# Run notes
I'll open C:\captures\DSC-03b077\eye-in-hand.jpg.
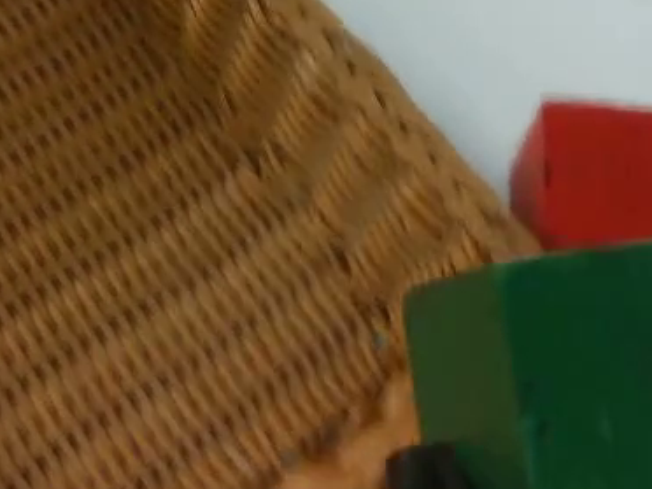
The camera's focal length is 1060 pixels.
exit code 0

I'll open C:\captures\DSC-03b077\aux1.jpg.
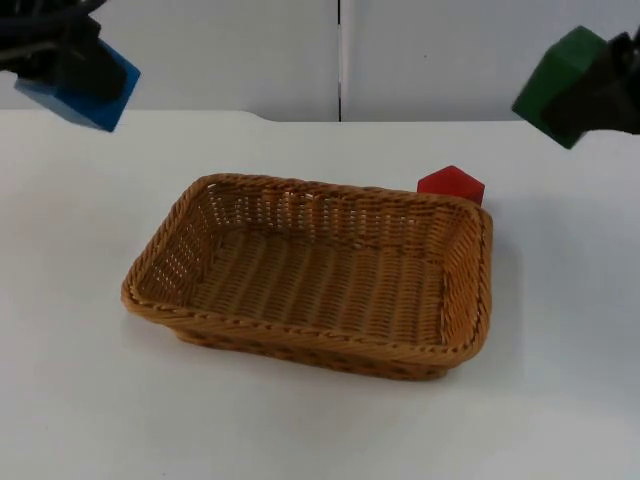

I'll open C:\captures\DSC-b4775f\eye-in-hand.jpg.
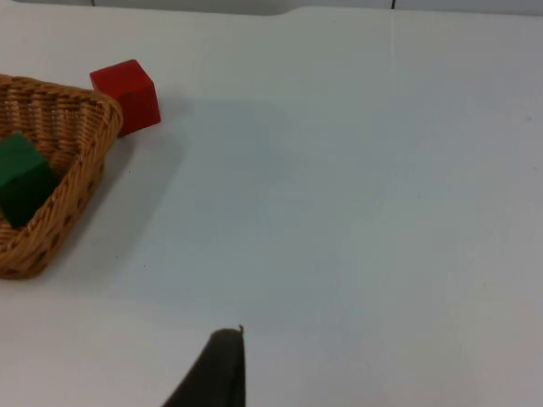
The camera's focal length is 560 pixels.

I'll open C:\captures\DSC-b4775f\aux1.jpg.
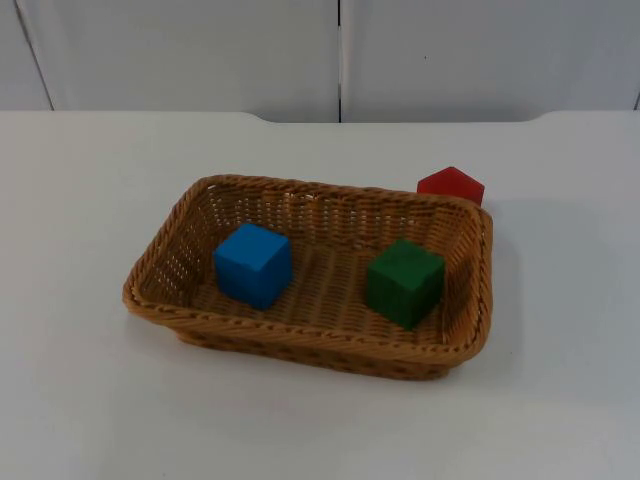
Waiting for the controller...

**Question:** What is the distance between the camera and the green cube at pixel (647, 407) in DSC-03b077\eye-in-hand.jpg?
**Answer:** 3.4 in

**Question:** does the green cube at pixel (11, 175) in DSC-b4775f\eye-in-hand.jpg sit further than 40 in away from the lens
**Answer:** No

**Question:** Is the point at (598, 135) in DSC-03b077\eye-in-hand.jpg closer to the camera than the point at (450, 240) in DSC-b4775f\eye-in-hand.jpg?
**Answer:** Yes

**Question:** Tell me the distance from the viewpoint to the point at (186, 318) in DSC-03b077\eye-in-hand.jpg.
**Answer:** 13.5 in

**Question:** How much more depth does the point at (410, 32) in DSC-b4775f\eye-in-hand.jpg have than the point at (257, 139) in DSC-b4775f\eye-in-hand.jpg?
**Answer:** 4.9 in

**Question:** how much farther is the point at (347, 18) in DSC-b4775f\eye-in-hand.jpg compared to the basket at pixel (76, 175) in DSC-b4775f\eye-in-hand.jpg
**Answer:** 10.6 in

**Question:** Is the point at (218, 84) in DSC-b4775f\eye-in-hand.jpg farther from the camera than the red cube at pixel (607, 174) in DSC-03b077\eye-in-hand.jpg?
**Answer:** Yes

